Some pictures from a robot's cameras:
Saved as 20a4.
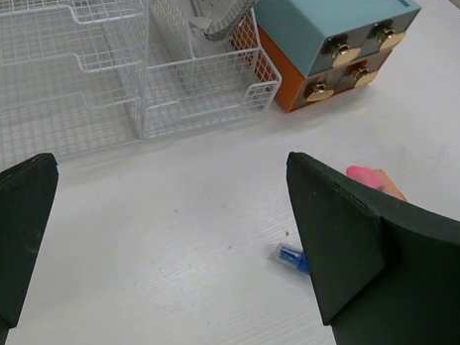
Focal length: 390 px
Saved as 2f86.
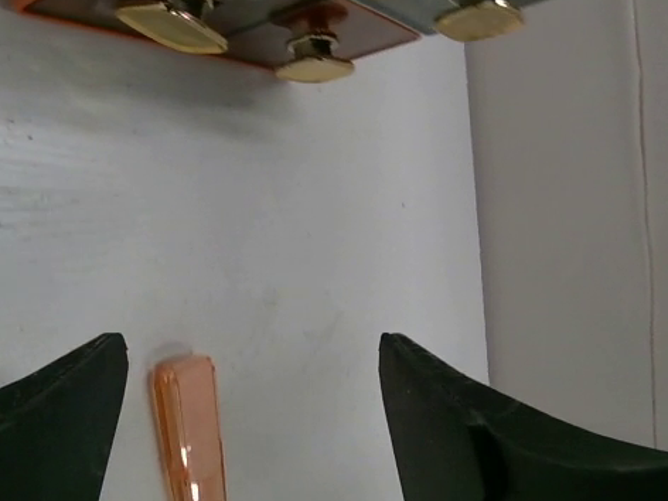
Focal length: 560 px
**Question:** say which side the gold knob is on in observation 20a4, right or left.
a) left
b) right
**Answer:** b

